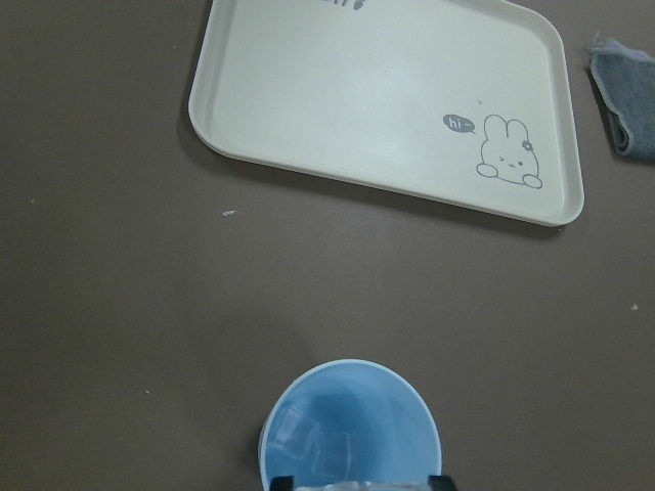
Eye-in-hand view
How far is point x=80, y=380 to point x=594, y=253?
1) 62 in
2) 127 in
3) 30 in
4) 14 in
4
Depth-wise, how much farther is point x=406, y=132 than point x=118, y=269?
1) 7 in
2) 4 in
2
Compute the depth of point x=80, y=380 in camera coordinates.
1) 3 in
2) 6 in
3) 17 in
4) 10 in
4
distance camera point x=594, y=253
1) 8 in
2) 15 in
2
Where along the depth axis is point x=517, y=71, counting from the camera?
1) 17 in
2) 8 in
1
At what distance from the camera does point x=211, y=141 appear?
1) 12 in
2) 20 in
1
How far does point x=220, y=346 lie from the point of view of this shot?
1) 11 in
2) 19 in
1
